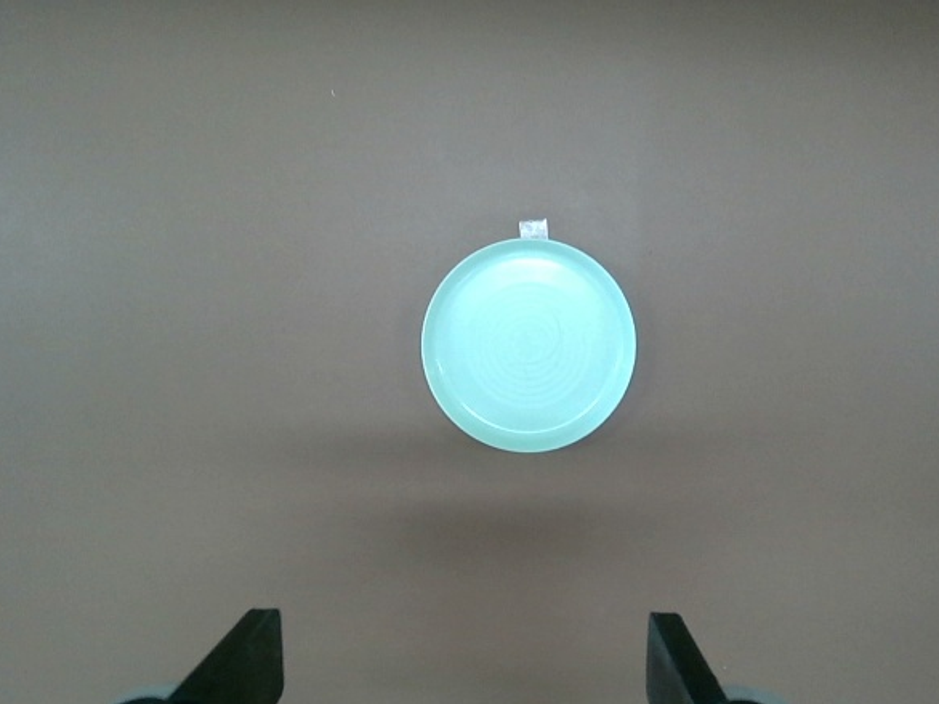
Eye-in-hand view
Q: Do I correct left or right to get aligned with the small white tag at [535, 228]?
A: right
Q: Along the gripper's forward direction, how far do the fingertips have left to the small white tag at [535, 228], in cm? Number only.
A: 39.2
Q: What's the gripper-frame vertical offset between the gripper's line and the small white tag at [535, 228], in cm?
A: up: 17.0
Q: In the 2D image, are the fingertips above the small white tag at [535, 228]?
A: no
